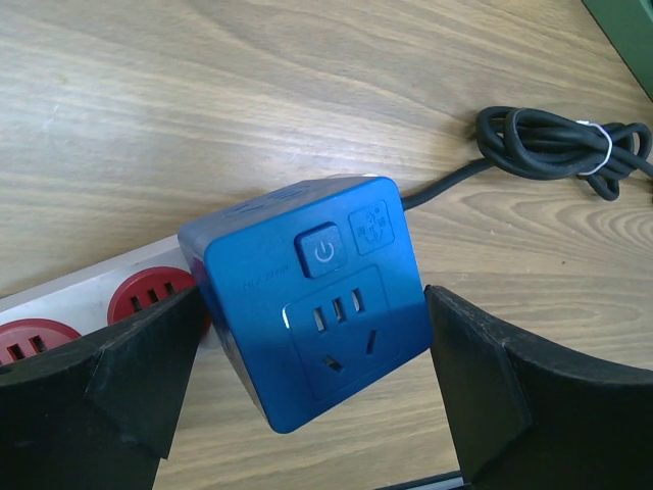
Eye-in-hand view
[request] With +z pointing forward from the camera, does the plug at pixel (304, 270) have the lesser z coordinate compared with the green plastic power strip at pixel (624, 20)?
[reply] Yes.
[request] Would a student be correct in claiming the camera is closer to the green plastic power strip at pixel (624, 20) than to the plug at pixel (304, 270)?
[reply] No.
[request] When the wrist drifts right in the image from above the plug at pixel (304, 270), is it going away from or toward the green plastic power strip at pixel (624, 20)?
[reply] Toward.
[request] Turn the image upside down: which of the green plastic power strip at pixel (624, 20) or the plug at pixel (304, 270) would now appear higher?
[reply] The plug.
[request] Treated as a south-up map, would the plug at pixel (304, 270) lie to the north of the green plastic power strip at pixel (624, 20)?
[reply] Yes.
[request] After turning the printed photo 360 degrees, which side of the green plastic power strip at pixel (624, 20) is the plug at pixel (304, 270) on, left or right?
[reply] Left.
